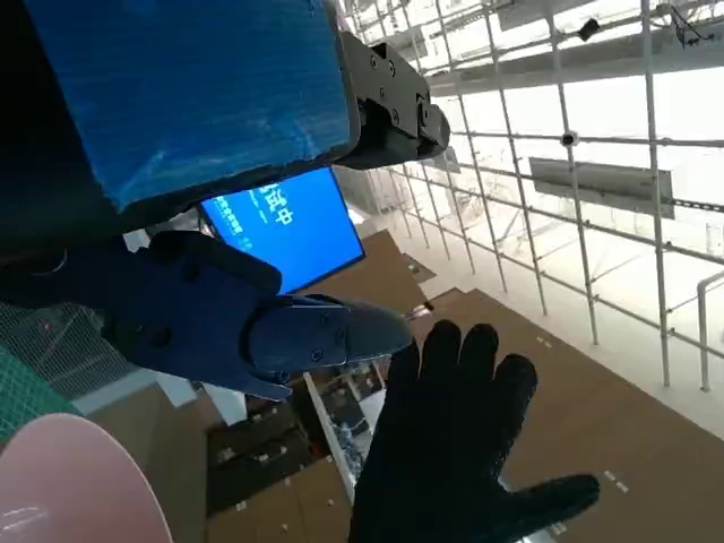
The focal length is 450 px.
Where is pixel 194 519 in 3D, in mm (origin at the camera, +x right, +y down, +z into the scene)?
(-917, 1351, 2418)

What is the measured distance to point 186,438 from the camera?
9.527 ft

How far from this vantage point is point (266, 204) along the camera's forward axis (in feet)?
3.824

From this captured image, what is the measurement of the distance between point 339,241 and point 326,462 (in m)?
1.872

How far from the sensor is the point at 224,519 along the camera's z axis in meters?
2.468

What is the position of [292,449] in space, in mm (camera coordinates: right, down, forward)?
(-442, 1135, 2862)

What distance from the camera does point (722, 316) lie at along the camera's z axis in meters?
2.567

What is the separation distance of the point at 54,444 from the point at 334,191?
1.009 meters

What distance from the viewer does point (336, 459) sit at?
2660mm

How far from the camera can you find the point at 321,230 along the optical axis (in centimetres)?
125.1

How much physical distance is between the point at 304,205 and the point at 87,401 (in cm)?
85.0

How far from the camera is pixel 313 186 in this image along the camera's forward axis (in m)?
1.202

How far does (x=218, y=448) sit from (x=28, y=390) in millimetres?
2945

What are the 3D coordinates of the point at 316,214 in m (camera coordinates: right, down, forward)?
(-0.123, -0.166, 1.231)

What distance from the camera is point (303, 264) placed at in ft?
4.132

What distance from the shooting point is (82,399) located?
1.267 metres
